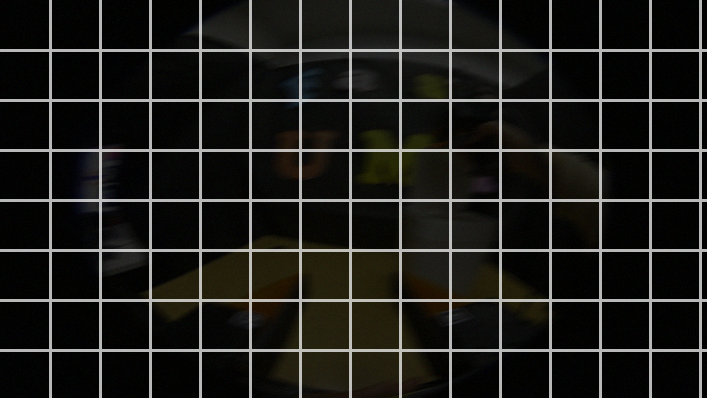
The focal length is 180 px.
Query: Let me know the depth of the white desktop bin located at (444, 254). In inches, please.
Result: 10.2
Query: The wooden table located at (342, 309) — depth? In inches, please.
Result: 12.7
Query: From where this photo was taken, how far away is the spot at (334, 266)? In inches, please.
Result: 21.4
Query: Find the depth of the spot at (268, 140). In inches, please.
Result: 30.4
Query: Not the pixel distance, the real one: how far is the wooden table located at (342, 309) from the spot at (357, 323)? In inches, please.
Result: 2.2
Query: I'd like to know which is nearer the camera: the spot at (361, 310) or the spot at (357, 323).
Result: spot at (357, 323)
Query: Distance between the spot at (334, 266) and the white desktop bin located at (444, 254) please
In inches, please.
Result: 15.0
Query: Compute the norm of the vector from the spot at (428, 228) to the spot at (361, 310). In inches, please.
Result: 9.9
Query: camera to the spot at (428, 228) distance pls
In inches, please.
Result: 10.3
